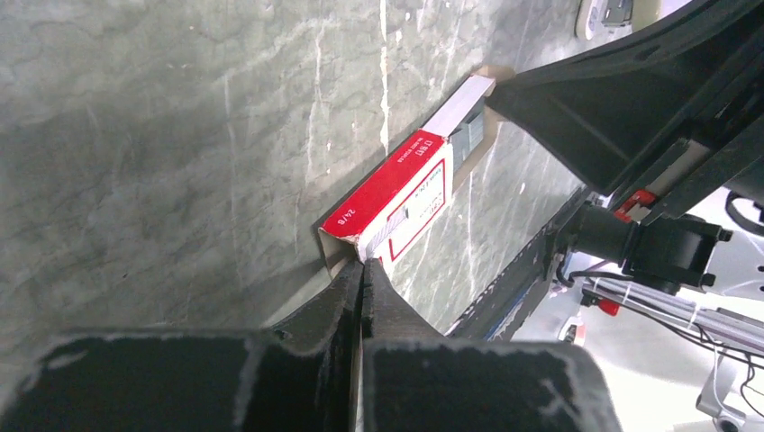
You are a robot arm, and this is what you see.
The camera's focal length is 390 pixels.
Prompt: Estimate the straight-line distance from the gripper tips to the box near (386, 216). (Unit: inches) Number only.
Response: 0.8

